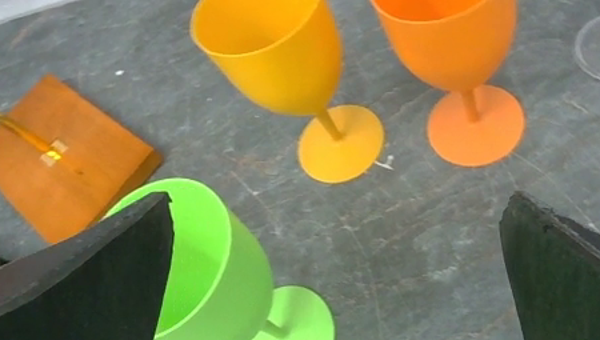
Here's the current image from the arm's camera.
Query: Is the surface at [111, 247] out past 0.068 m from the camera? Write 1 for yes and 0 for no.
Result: 1
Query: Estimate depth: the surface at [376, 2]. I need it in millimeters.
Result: roughly 322 mm
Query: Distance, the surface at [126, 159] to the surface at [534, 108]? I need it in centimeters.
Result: roughly 35.7 cm
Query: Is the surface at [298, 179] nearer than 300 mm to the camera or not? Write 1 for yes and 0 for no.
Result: 0
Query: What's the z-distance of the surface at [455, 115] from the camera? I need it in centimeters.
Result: roughly 44.7 cm
